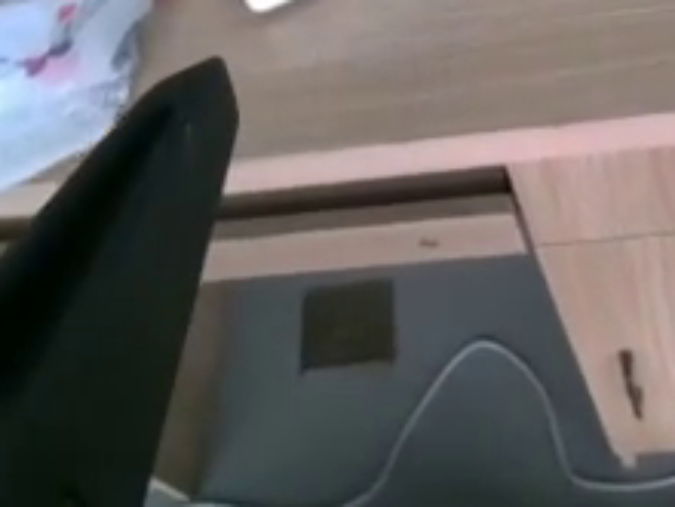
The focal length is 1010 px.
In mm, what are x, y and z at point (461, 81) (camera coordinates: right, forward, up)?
(62, 493, 86)

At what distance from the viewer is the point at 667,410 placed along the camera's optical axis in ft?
2.836

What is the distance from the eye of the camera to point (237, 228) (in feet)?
2.000

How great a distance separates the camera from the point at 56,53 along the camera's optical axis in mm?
519

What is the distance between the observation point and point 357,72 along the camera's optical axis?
517 mm

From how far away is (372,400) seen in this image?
1.215 m

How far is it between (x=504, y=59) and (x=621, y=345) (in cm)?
32.7

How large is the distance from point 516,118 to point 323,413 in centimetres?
80.2

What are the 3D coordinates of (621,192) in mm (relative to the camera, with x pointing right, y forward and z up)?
(156, 536, 33)

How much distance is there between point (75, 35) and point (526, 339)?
775 mm

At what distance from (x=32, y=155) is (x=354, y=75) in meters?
0.164

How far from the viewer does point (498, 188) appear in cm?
57.2

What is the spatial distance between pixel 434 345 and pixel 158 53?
2.356ft

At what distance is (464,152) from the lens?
1.597ft

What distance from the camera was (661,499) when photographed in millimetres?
1056

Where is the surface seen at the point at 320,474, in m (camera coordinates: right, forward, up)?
(-0.013, 1.198, -0.248)

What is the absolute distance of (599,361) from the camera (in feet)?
2.516

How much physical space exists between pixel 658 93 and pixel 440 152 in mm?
110
